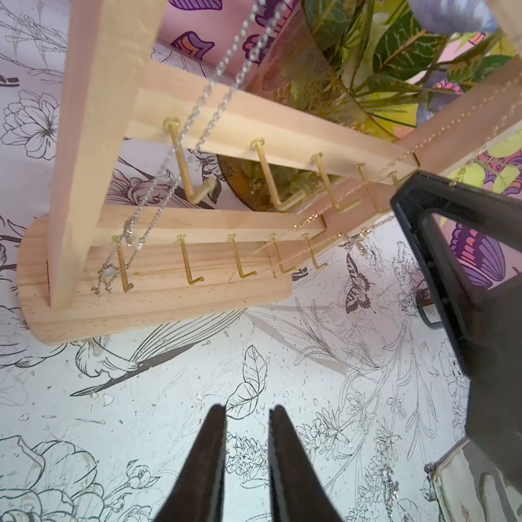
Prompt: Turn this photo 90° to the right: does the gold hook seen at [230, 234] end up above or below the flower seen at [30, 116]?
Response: below

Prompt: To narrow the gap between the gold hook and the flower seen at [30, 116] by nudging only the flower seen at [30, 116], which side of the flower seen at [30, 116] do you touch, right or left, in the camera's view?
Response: left

